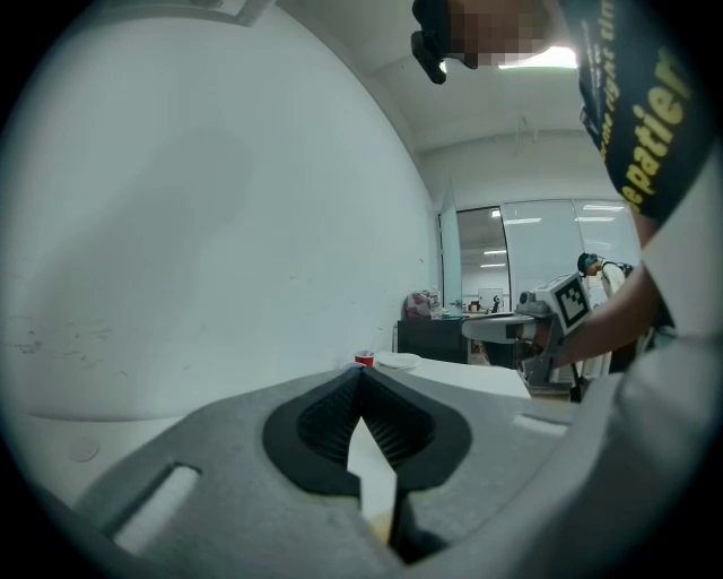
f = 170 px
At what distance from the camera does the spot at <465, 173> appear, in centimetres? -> 216 cm
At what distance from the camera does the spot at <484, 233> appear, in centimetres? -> 244 cm
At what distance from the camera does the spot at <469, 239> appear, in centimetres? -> 264 cm
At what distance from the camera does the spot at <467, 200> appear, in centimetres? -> 218 cm
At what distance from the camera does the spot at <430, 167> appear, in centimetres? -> 245 cm
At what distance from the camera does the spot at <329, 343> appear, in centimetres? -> 57 cm
